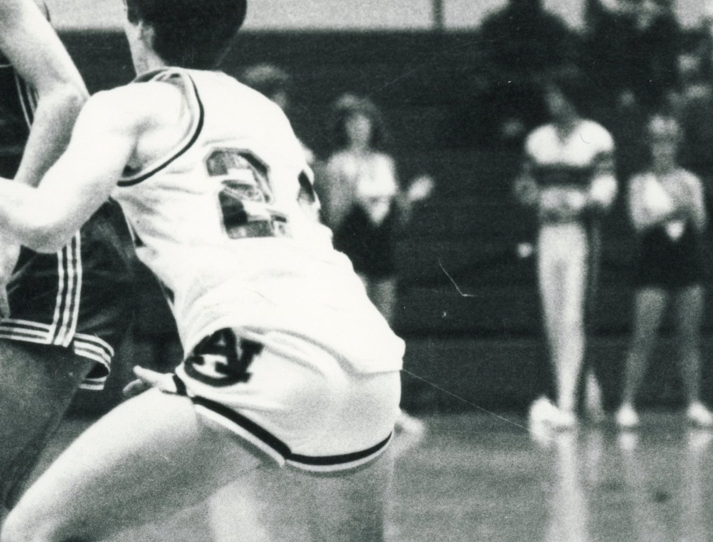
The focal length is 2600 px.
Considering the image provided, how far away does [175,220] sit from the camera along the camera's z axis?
4.69 meters

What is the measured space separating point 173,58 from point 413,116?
1463 cm

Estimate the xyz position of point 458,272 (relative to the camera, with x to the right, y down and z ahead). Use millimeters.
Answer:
(710, 11, 18220)

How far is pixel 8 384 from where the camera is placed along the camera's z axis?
16.9ft

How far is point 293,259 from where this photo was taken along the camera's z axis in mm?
4682

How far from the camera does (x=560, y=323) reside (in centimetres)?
1605

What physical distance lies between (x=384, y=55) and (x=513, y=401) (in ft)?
12.3

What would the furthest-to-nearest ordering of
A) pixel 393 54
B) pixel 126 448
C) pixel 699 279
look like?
pixel 393 54 → pixel 699 279 → pixel 126 448

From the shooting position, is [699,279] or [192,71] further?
[699,279]

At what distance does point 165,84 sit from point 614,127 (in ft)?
48.1

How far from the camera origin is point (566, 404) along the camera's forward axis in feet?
52.3

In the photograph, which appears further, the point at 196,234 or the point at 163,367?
the point at 163,367

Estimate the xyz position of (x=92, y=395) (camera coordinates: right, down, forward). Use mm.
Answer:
(-1803, 855, 17759)

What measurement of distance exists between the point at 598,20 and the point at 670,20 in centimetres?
60

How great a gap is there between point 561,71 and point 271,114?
47.6 ft

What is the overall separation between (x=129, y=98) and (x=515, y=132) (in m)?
14.7

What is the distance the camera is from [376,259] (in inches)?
611

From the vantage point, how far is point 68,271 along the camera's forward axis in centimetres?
518

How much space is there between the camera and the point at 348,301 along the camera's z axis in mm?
4707

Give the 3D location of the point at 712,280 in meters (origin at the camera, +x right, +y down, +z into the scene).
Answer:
(2.46, 0.07, 18.23)

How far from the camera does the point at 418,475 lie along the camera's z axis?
12.7 metres

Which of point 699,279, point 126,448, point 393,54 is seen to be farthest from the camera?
point 393,54

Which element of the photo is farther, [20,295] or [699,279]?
[699,279]
